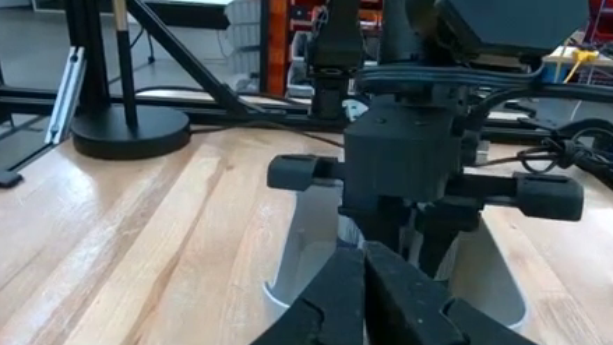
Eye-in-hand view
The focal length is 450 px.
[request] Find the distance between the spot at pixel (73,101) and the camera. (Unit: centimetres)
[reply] Around 64 centimetres.
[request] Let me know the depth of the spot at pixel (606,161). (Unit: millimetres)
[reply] Around 576 millimetres.
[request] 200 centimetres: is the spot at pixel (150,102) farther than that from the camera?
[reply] No.
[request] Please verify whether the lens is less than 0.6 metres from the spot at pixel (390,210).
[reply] Yes.
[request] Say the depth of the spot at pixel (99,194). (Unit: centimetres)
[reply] Around 49 centimetres.
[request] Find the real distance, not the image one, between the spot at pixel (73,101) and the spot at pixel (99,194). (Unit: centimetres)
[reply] Around 23 centimetres.
